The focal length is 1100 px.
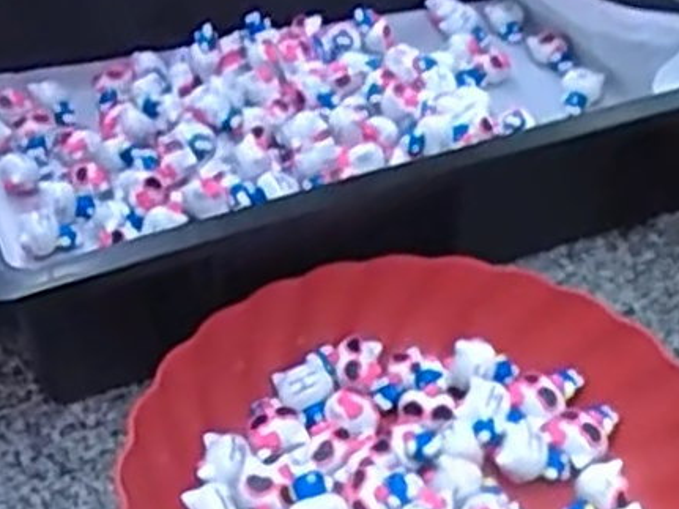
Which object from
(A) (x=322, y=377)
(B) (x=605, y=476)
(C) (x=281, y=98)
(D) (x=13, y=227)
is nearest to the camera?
(B) (x=605, y=476)

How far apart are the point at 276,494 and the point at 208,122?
0.28m

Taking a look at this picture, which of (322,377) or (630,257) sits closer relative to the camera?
(322,377)

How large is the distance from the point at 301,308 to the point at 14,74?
0.32 metres

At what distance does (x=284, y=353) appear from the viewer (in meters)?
0.53

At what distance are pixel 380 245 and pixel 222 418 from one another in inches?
4.52

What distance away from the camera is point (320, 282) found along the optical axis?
536mm

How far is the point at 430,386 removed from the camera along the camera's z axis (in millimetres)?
507

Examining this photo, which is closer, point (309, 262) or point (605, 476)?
point (605, 476)

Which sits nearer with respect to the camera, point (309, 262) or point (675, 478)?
point (675, 478)

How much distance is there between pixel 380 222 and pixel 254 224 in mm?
65

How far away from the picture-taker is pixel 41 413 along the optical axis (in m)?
0.54

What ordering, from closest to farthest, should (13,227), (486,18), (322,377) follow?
(322,377) → (13,227) → (486,18)

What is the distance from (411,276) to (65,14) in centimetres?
33.6

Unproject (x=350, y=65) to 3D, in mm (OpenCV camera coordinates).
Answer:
(7, -122, 705)

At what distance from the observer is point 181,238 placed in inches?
19.21

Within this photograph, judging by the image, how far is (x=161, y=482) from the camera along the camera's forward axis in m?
0.46

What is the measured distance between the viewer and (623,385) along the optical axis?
1.649 ft

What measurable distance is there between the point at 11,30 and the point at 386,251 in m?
0.32

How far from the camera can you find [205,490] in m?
0.47

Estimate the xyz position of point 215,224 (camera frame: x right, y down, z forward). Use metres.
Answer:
(-0.056, -0.013, 0.493)

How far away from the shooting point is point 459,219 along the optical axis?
546 millimetres

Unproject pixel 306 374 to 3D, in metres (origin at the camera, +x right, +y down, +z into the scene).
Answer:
(-0.016, 0.057, 0.521)
